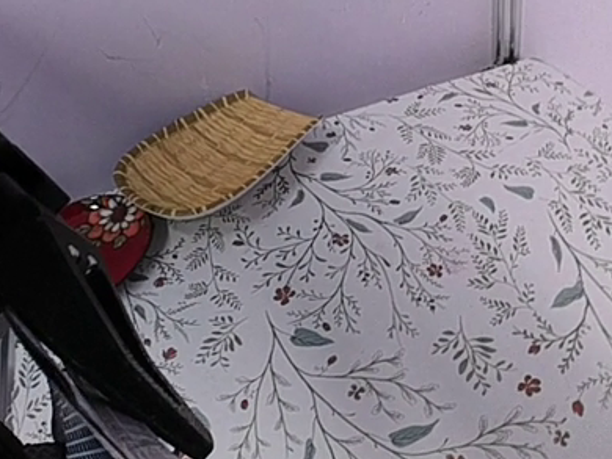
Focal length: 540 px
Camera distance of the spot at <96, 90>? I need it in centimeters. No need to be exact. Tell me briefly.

Roughly 57 centimeters from the viewpoint.

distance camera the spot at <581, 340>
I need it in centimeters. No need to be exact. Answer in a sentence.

It's roughly 36 centimeters from the lens.

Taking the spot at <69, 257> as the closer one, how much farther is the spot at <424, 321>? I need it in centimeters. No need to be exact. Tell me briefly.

Around 28 centimeters, I think.

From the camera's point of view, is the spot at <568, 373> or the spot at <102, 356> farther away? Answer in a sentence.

It's the spot at <568, 373>.

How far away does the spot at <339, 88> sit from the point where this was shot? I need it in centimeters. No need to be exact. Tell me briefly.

Around 68 centimeters.

